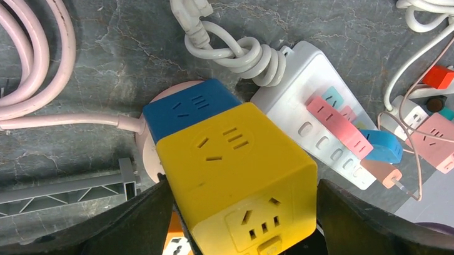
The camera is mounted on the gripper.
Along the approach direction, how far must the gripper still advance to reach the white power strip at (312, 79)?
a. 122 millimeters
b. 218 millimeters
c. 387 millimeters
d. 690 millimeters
a
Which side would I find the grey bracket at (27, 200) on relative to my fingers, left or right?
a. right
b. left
b
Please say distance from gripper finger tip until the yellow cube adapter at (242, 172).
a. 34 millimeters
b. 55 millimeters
a
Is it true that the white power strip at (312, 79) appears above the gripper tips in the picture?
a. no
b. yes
b
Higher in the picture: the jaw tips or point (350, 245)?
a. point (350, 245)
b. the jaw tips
b
